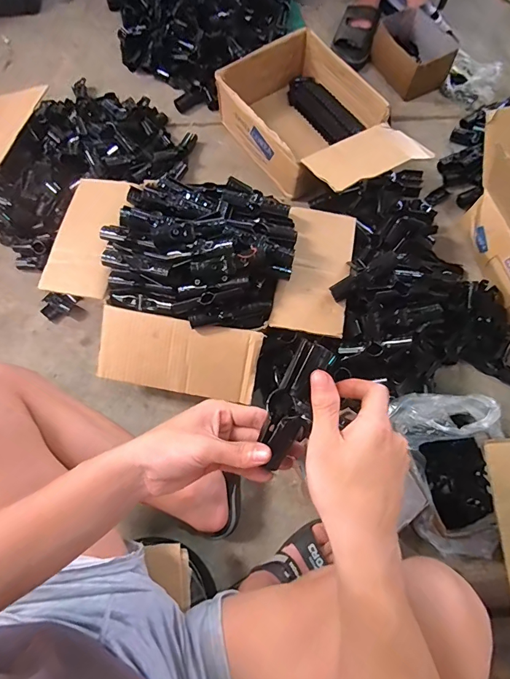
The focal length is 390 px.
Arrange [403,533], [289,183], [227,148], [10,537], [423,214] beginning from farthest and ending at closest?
[227,148] → [289,183] → [423,214] → [403,533] → [10,537]

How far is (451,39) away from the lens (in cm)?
107.7

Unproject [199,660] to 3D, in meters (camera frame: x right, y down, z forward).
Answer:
(-0.061, 0.355, 0.433)

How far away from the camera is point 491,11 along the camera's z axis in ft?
3.63

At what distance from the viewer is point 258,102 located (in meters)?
1.06

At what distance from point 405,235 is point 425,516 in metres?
0.56

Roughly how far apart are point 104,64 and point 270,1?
1.668 ft

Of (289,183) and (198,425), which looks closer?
(198,425)

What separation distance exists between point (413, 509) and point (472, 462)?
6.85 inches

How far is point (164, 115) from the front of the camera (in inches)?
41.34

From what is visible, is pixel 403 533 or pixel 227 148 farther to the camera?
pixel 227 148

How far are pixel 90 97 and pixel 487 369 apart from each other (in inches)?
45.76

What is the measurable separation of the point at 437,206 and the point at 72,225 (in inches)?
32.83

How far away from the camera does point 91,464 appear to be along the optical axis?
1.164 ft

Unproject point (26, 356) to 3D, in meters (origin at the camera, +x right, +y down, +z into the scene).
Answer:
(-0.492, 0.036, 0.844)

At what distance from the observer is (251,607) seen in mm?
454

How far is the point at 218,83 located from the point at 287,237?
490 millimetres

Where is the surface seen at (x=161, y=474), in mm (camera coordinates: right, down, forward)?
(-83, 120, 350)

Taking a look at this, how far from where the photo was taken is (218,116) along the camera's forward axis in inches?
41.55

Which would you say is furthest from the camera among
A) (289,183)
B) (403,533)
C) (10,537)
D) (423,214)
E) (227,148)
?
(227,148)

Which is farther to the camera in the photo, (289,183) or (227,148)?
(227,148)

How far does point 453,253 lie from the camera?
0.91 meters

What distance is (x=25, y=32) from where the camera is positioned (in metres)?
1.15
